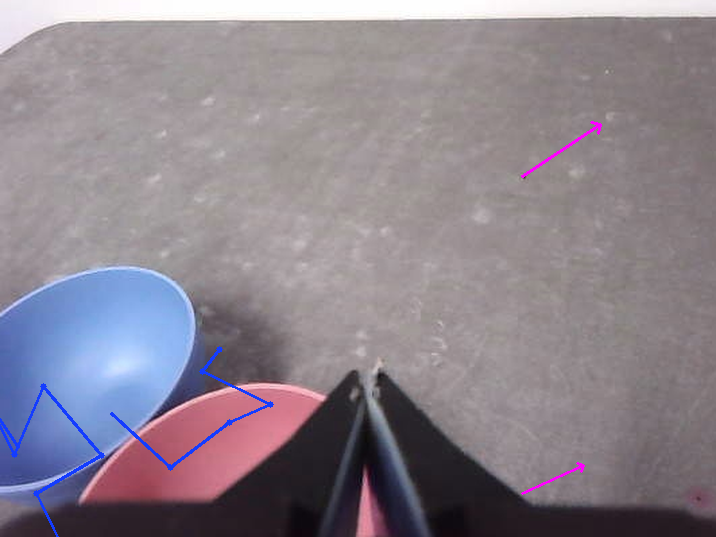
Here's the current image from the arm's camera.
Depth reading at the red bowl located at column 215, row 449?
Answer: 32.0 centimetres
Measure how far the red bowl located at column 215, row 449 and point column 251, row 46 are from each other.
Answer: 58.7 centimetres
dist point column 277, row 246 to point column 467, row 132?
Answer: 20.6 centimetres
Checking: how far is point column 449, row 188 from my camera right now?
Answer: 50.1 centimetres
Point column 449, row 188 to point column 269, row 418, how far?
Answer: 26.6 centimetres
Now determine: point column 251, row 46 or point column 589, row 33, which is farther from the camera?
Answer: Point column 251, row 46
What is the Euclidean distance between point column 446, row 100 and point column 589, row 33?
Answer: 18.4 centimetres
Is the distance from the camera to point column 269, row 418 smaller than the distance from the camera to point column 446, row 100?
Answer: Yes
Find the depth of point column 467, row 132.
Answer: 55.2 centimetres
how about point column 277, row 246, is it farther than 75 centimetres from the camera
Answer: No
